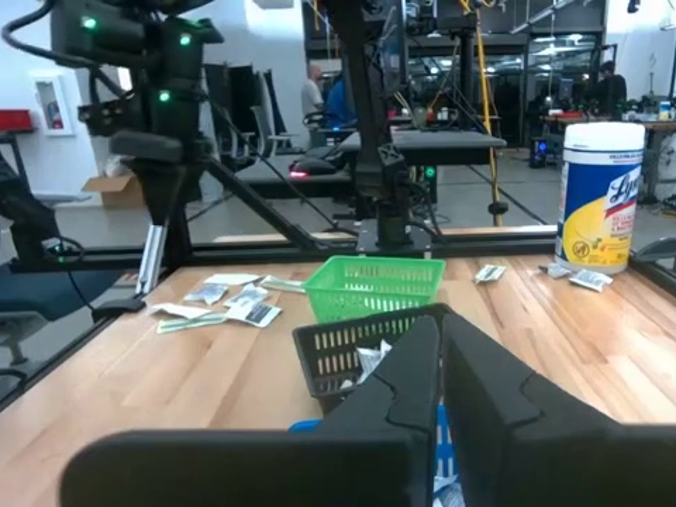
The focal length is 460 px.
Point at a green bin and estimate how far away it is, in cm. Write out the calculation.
Location: (359, 276)
Opposite edges: (307, 292), (442, 273)
Size in pixels = √((442 − 307)² + (292 − 273)²) = 136 px
True size ≈ 16.8 cm
Distance from the camera = focal length × true size / size in pixels = 460 × 16.8 / 136 = 56.8 cm
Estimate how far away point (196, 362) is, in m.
0.467
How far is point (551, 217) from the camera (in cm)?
279.5
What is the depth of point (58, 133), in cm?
383.0
